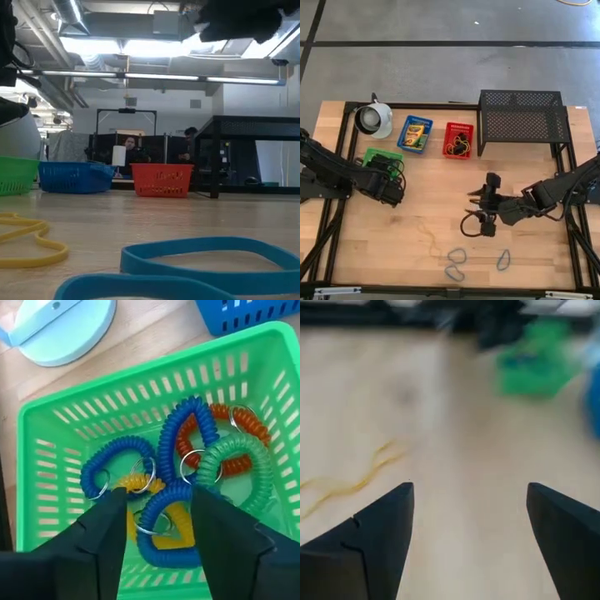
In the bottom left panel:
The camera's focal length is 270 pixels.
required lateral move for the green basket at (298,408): right
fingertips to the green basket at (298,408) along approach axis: 0.022 meters
